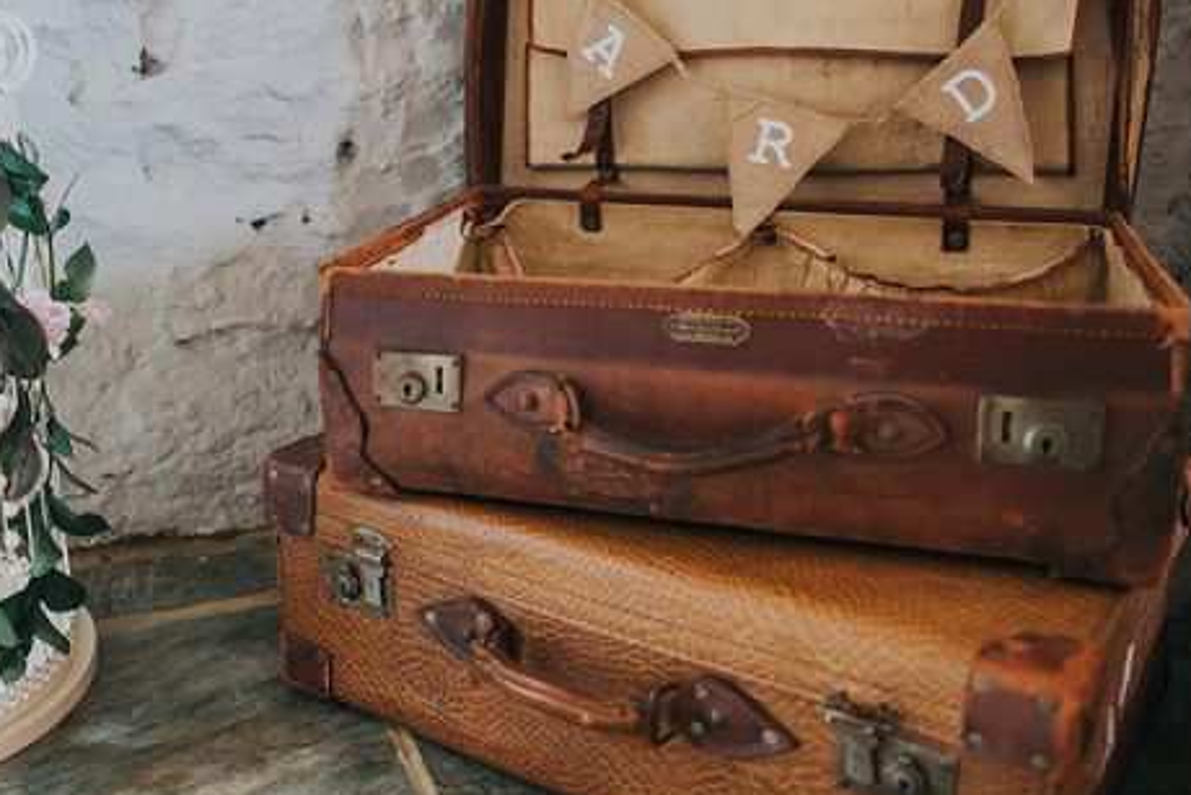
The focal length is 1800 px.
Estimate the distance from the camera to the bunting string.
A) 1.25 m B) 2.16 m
A) 1.25 m
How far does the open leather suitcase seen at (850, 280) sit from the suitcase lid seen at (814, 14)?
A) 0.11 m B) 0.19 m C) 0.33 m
B) 0.19 m
